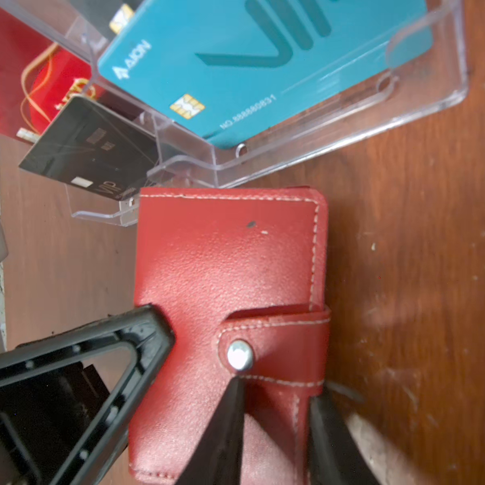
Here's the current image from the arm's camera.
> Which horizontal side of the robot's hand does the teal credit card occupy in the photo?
Left.
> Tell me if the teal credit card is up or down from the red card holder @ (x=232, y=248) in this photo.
Up.
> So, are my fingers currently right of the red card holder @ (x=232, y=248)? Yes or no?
Yes.
